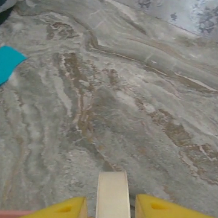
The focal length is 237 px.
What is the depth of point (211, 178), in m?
0.262
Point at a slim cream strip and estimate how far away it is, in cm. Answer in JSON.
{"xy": [113, 183], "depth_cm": 9.9}
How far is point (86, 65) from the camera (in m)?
0.342
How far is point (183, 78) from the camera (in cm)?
34.7
